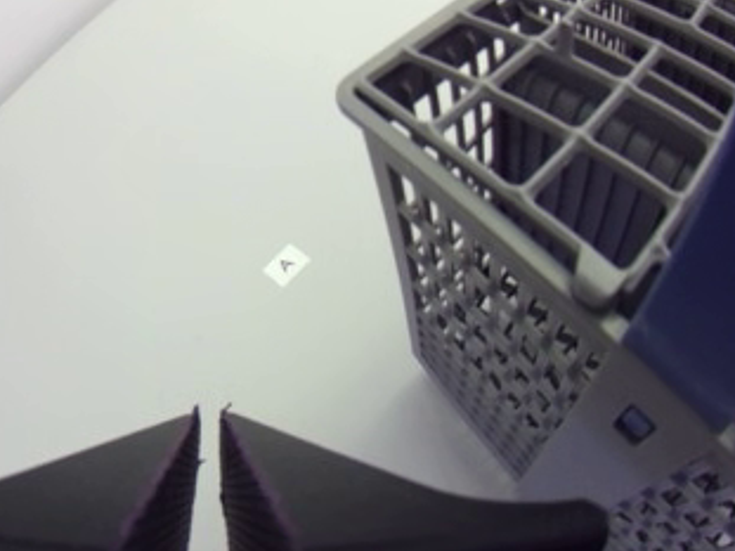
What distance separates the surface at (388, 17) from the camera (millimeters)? 322 mm, roughly.
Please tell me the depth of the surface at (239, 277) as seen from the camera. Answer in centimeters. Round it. 25 cm, roughly.
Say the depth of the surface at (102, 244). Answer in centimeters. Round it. Close to 28 cm.
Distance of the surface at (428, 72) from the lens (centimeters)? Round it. 12 cm or so.
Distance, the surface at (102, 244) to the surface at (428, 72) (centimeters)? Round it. They're about 23 cm apart.
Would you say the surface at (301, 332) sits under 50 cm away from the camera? Yes.
